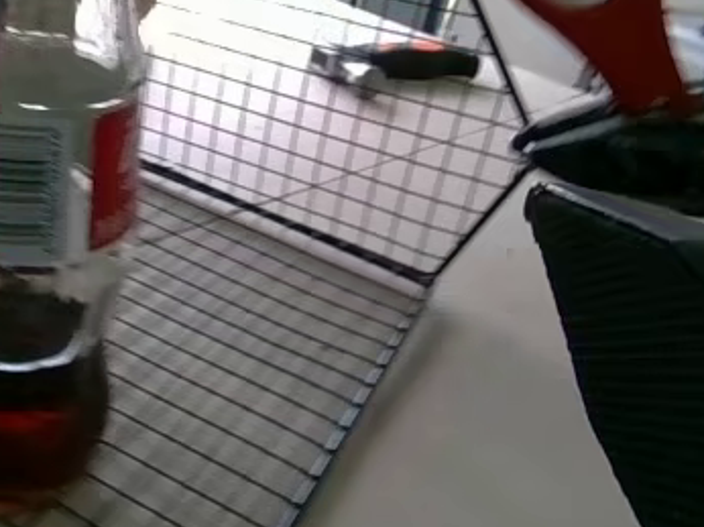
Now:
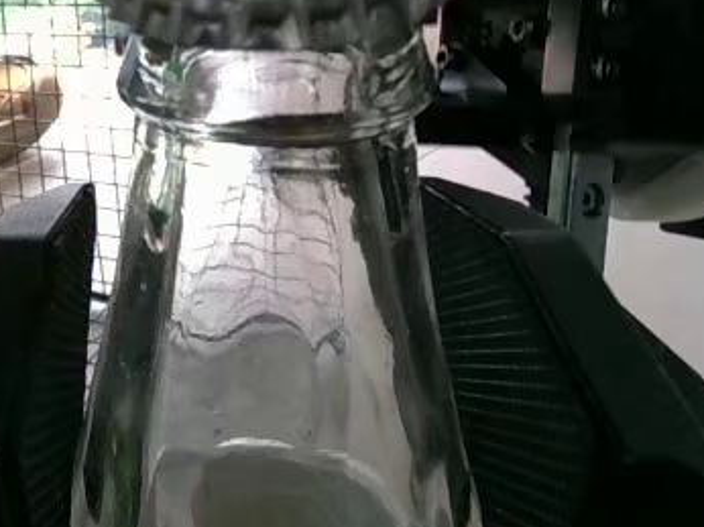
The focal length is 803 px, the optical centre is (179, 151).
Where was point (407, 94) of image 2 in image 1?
moved
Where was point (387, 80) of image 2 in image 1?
moved
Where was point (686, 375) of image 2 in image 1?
on the gripper
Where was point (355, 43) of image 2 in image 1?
moved
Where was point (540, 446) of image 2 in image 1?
on the gripper
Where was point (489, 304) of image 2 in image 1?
on the gripper
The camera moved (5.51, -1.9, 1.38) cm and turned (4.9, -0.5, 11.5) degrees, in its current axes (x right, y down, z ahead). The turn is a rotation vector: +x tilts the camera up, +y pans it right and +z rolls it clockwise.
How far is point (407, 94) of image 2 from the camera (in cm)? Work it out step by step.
In image 1: it moved, so can't triangulate
Depth by eye ≈ 7.8 cm
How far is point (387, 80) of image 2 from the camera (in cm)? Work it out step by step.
In image 1: it moved, so can't triangulate
Depth by eye ≈ 7.7 cm
